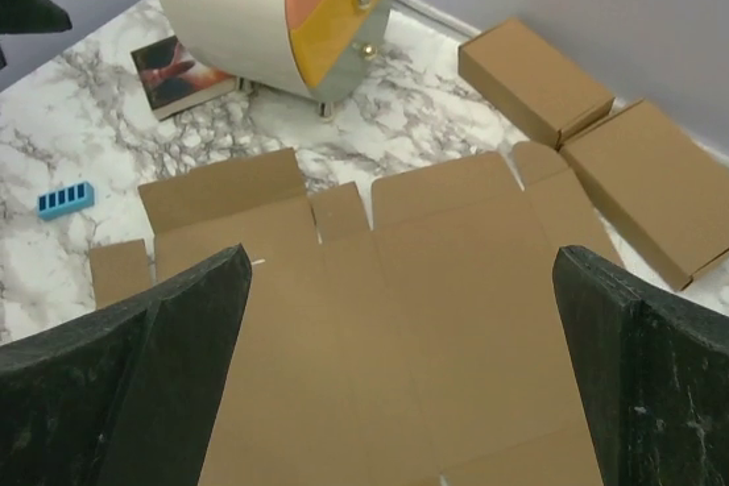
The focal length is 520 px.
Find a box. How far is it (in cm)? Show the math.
Location: (680, 208)
Edges: (600, 122), (728, 255)
Size in the image = sqrt((728 - 600)^2 + (255 - 122)^2) = 185 px
Physical size ≈ 19.7 cm
Depth = focal length * physical size / size in the image = 520 * 19.7 / 185 = 55.4 cm
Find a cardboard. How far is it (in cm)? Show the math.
Location: (517, 70)
Edges: (505, 114), (558, 50)
Size in the image = sqrt((558 - 505)^2 + (114 - 50)^2) = 83 px
Physical size ≈ 10.4 cm
Depth = focal length * physical size / size in the image = 520 * 10.4 / 83 = 65.2 cm
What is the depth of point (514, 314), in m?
0.528
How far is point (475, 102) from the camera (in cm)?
67.8
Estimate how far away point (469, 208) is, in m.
0.594
